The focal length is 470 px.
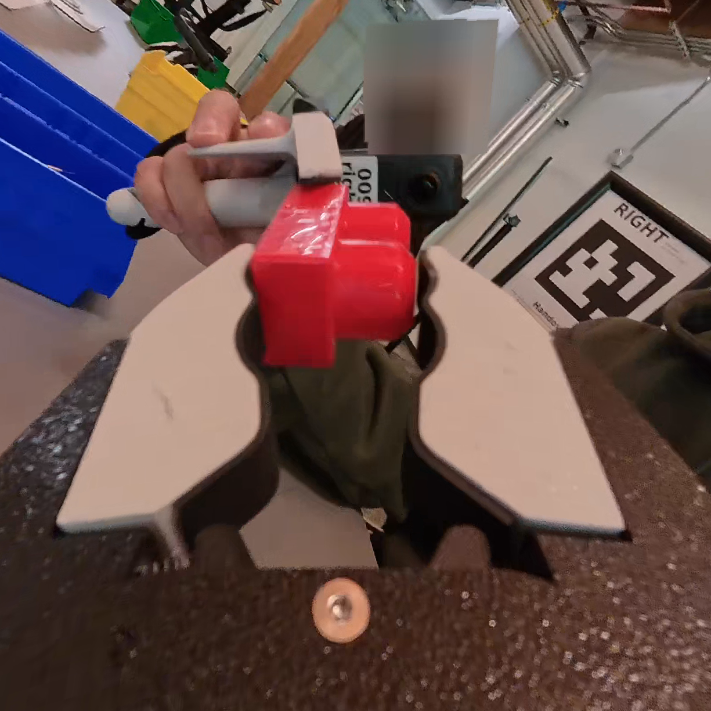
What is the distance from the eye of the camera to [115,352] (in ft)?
0.287

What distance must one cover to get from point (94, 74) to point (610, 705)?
101.5 cm

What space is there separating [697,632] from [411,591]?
0.031 metres

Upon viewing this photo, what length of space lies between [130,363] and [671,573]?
0.086 metres

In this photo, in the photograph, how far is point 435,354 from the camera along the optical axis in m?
0.096

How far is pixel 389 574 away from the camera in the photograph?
56mm

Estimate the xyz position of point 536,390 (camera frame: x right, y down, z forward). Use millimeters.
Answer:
(31, 5, 83)

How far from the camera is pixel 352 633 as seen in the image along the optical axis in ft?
0.183

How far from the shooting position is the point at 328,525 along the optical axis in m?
0.430

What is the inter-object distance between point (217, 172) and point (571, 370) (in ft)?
0.659

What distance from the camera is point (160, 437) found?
0.241 ft

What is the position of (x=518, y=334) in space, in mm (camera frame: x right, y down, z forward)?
(32, -5, 94)

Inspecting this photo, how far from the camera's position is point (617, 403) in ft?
0.266

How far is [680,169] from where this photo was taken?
2852 mm

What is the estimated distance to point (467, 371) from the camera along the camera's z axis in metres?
0.086

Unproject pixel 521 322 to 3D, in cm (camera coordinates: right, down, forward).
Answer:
(3.4, -0.8, 9.7)
